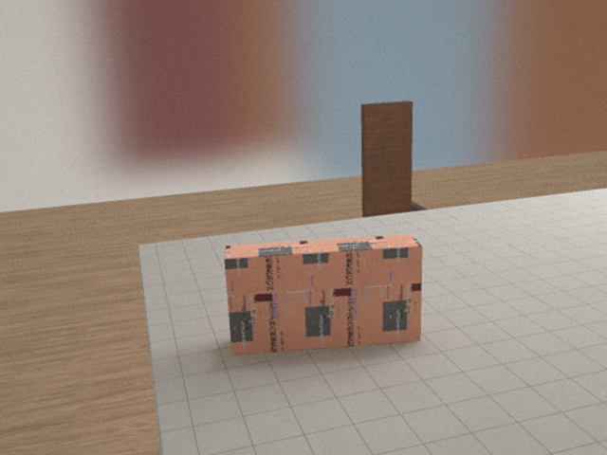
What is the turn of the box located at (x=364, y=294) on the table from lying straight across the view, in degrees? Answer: 5 degrees
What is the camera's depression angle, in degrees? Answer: 17 degrees
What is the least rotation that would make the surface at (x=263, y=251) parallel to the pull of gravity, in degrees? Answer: 89 degrees
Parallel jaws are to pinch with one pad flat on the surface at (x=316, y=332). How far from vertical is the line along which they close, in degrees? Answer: 90 degrees
